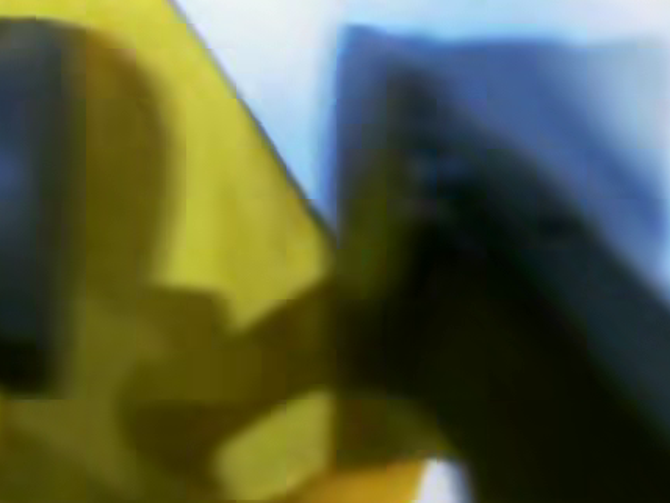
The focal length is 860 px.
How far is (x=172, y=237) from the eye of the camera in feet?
0.347

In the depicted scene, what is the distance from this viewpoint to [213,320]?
0.108 metres

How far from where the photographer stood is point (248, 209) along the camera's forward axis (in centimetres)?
10.5

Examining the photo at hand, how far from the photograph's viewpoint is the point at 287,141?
10.3 cm

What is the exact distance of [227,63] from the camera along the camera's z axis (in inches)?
3.96

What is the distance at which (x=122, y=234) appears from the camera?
0.105 m
